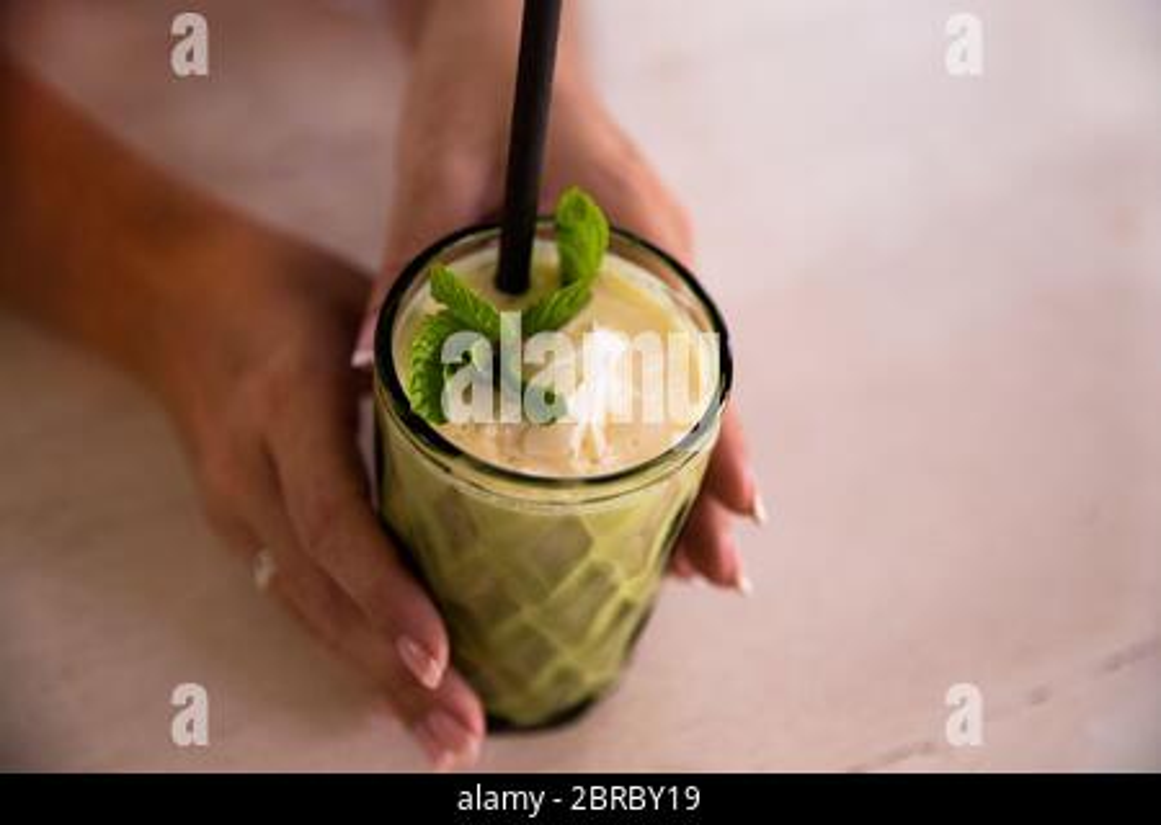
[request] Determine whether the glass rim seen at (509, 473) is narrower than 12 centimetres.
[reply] yep
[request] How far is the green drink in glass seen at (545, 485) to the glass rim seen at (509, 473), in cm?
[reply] 0.9 centimetres
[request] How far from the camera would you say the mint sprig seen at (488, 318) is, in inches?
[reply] 20.6 inches
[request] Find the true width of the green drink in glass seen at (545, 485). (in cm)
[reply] 7.8 centimetres
